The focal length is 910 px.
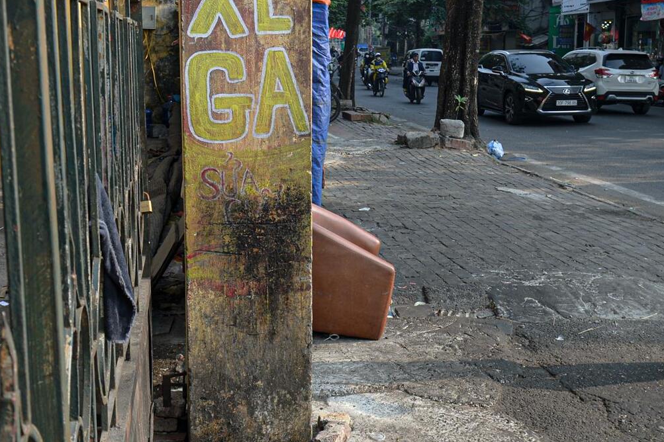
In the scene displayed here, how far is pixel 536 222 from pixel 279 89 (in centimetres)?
510

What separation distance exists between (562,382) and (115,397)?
252cm

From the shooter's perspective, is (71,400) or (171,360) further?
(171,360)

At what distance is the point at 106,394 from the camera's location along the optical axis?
2450mm

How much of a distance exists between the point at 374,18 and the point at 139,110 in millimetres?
62553

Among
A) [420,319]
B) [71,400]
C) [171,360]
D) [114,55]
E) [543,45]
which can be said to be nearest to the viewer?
[71,400]

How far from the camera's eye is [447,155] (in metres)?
13.0

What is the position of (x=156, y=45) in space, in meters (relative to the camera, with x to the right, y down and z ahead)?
(-2.05, -2.05, 10.57)

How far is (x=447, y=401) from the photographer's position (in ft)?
13.7

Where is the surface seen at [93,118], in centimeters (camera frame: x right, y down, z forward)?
(-61, -26, 232)

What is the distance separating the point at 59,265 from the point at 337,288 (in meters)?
3.42

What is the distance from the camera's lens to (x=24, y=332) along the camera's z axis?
4.38ft

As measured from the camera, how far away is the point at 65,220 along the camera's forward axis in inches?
68.7

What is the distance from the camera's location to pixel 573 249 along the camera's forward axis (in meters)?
7.14

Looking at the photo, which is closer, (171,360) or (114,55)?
(114,55)

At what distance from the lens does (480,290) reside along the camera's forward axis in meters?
5.99

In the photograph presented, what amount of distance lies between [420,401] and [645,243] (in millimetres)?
3932

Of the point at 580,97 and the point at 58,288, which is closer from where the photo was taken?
the point at 58,288

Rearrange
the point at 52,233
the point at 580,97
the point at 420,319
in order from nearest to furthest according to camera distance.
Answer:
the point at 52,233, the point at 420,319, the point at 580,97

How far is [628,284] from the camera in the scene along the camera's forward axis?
6100 millimetres

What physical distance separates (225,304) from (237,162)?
1.85 feet

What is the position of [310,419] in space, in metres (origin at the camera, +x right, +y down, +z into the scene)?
(-0.09, 0.81, 3.77)

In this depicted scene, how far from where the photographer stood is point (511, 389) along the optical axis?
4372 millimetres
